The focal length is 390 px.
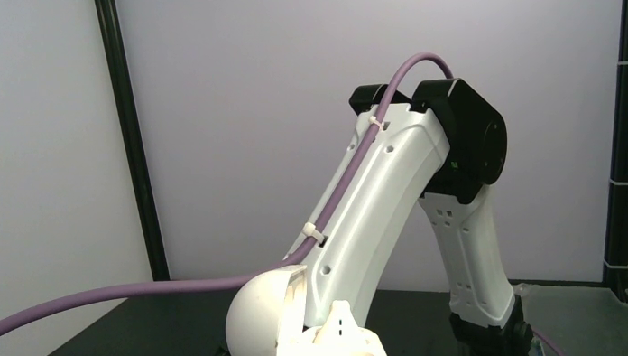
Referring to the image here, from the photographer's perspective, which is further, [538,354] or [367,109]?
[538,354]

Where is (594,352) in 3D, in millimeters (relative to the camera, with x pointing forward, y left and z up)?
(556, -419, -261)

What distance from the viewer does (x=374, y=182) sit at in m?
0.255

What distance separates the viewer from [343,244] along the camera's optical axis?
9.33 inches

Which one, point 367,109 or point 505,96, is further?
point 505,96

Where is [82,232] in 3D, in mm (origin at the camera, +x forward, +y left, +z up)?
(825, 471, -111)

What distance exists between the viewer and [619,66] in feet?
2.077

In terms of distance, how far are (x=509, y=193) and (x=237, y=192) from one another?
582 mm

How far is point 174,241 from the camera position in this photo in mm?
1000

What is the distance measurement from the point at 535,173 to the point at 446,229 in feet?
1.502

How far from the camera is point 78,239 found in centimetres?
81.9

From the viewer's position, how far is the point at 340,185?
0.862 feet

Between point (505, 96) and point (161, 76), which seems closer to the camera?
point (505, 96)

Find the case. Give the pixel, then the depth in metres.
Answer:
[260,329], 0.216 metres

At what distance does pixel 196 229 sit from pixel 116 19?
1.661 ft

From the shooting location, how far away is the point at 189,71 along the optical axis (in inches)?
34.64

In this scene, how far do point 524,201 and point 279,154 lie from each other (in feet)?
1.679

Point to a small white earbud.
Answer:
(342,319)

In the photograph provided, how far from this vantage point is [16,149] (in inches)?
27.75
